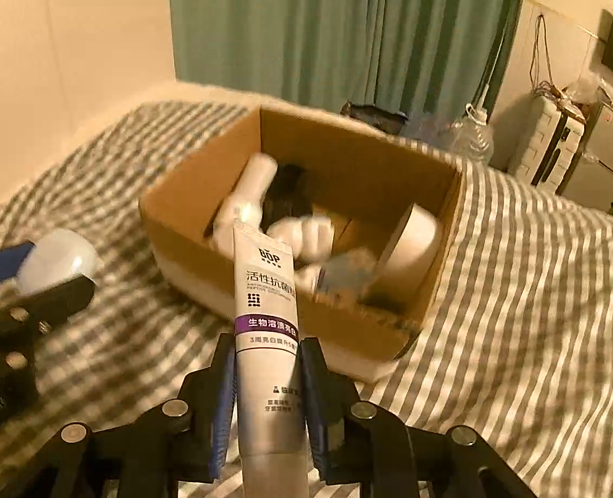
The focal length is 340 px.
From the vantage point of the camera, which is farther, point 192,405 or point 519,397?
point 519,397

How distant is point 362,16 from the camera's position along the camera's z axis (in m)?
1.73

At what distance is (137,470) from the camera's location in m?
0.05

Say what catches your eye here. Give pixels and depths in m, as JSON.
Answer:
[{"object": "earbud case", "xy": [57, 261], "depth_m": 0.132}, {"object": "tape roll", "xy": [413, 248], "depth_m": 0.239}, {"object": "tube", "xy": [269, 362], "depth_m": 0.103}, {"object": "bedspread", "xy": [541, 329], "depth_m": 0.264}, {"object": "cardboard box", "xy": [378, 329], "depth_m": 0.188}]

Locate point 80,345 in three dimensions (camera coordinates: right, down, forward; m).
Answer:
(-0.176, 0.076, 0.213)

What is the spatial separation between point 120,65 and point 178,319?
68.5 centimetres

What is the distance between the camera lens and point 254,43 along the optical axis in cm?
108.5

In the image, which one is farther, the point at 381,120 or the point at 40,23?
the point at 381,120

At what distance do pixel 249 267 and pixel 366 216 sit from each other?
0.881 feet

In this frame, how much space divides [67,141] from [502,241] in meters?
0.82

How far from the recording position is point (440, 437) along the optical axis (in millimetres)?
73

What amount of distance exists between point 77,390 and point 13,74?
0.61 meters

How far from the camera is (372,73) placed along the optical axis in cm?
205.6

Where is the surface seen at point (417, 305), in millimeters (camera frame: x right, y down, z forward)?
(77, 38, 221)

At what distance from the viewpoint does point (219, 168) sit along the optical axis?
315 mm

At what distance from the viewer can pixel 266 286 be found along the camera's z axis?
0.13 meters

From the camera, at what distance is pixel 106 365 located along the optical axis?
220 mm

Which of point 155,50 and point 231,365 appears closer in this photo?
point 231,365
